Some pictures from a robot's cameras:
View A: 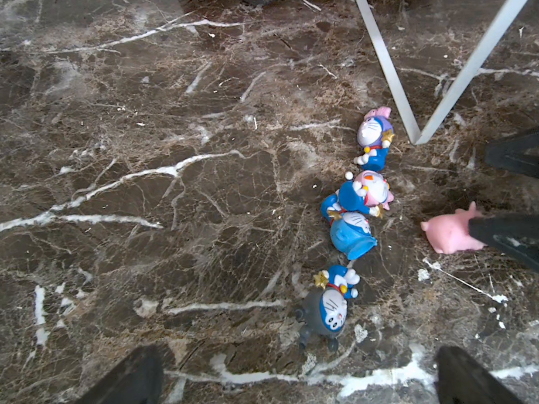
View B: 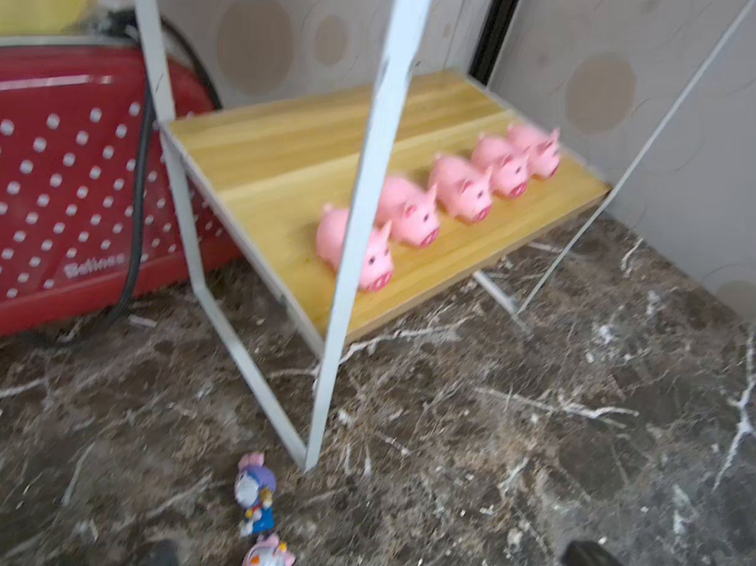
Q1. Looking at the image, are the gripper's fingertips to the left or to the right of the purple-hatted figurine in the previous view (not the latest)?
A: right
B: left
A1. B

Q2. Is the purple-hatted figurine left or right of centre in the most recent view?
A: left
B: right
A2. A

